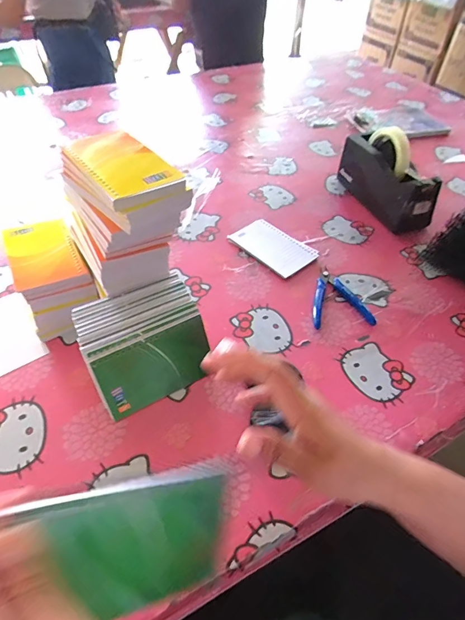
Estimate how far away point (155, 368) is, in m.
0.434
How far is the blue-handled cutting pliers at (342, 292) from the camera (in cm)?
56.1
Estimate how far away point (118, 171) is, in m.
0.394
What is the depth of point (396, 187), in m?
0.661
